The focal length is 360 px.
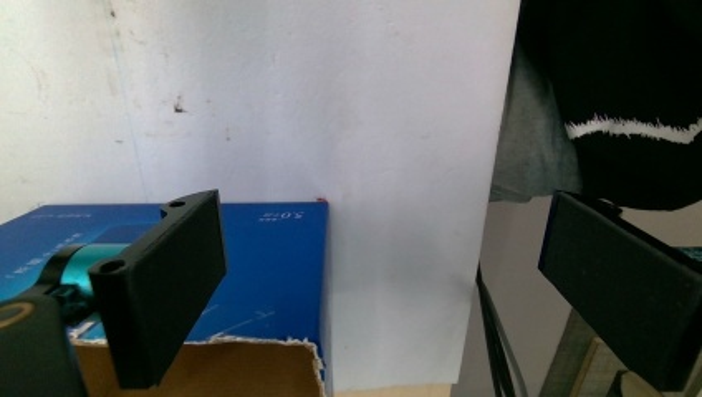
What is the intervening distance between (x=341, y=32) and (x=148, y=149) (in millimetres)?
182

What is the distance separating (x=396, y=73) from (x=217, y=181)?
6.75 inches

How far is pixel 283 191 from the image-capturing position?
0.309 metres

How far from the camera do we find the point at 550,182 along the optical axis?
417mm

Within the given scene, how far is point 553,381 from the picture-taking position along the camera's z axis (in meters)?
1.283

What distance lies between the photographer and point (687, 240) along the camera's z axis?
1105 millimetres

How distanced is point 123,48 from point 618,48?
411 millimetres

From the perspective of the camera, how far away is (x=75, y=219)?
27.5cm

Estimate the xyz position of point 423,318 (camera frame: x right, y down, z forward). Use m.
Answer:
(0.076, 0.124, 0.367)

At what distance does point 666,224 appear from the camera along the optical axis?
1081mm

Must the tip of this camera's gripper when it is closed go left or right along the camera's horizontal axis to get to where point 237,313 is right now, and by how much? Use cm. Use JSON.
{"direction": "left", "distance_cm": 6.6}

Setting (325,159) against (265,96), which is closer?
(265,96)

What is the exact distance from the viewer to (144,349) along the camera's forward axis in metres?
0.067

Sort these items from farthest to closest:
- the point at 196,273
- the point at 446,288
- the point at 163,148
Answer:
the point at 446,288, the point at 163,148, the point at 196,273

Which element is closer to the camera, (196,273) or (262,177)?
(196,273)

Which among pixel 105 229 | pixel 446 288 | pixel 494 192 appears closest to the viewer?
pixel 105 229

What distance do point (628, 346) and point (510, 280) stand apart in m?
1.150

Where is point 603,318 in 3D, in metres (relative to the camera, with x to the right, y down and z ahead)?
(0.057, 0.027, 0.080)

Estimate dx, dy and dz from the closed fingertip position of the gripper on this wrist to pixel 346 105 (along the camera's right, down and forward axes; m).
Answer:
(-0.013, -0.080, 0.172)

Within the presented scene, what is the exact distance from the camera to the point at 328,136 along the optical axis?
293mm

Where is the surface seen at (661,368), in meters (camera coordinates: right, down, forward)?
(0.058, 0.032, 0.066)

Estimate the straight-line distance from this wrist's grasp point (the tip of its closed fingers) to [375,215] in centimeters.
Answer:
21.0

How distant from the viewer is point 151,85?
27.4cm

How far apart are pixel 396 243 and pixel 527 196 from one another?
0.208 m

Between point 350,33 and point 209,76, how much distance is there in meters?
0.112

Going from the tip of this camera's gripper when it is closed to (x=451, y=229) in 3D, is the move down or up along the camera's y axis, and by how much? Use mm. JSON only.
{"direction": "down", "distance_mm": 22}

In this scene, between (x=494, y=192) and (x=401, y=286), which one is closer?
(x=401, y=286)
